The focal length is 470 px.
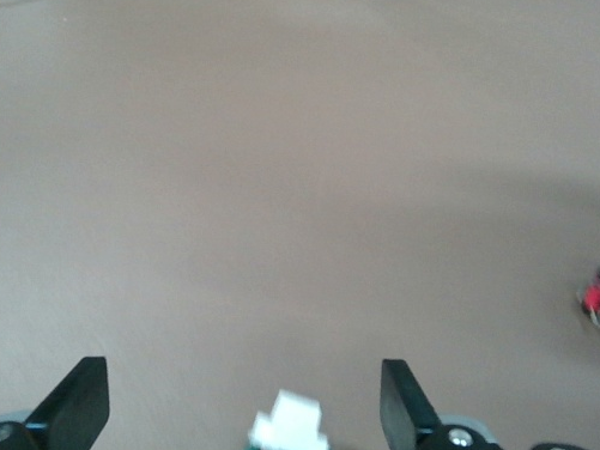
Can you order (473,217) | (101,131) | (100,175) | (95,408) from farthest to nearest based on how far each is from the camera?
1. (101,131)
2. (100,175)
3. (473,217)
4. (95,408)

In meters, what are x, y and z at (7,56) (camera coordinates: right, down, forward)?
(-0.351, -0.202, 0.527)

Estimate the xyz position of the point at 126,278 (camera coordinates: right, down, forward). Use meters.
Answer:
(-0.132, 0.041, 0.347)

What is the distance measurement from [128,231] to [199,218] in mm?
59

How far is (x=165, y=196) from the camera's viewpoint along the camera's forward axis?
390 mm

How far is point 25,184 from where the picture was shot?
0.409m

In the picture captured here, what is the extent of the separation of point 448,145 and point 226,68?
24.0cm

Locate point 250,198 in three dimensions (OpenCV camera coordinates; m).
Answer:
(-0.041, -0.022, 0.383)

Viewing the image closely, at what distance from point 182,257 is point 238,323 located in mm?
72

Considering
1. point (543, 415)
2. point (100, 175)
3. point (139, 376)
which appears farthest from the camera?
point (100, 175)

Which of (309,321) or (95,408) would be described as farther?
(309,321)

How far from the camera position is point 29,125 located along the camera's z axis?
1.493 feet

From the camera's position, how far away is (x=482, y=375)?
294 mm

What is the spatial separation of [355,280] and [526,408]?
127 mm

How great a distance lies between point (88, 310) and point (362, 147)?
25.7cm

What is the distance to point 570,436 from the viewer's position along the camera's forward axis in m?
0.272

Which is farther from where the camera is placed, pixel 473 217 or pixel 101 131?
pixel 101 131

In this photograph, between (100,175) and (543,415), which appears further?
(100,175)

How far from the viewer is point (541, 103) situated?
0.421 m

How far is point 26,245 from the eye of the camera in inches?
14.55

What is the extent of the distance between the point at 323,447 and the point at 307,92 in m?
0.323

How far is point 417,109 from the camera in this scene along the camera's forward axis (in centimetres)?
42.7

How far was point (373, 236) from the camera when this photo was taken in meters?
0.354
